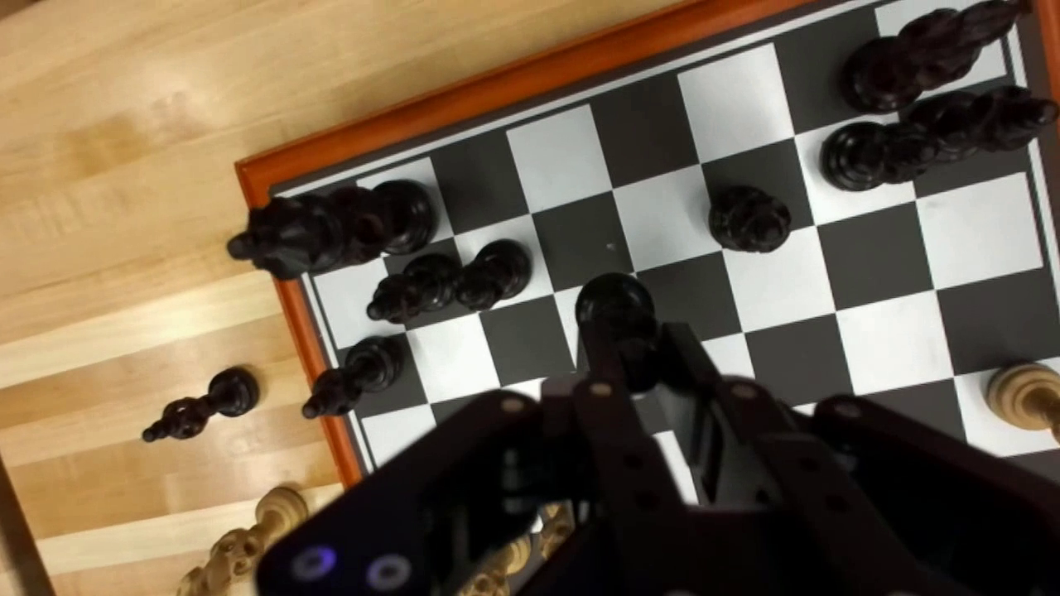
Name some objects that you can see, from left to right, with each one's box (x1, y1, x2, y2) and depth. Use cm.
1. wooden chess piece: [177, 487, 309, 596], 31.1 cm
2. wooden chess piece: [227, 180, 436, 280], 19.3 cm
3. chessboard: [238, 0, 1060, 483], 27.4 cm
4. wooden chess piece: [904, 85, 1060, 162], 19.5 cm
5. wooden chess piece: [985, 363, 1060, 443], 24.4 cm

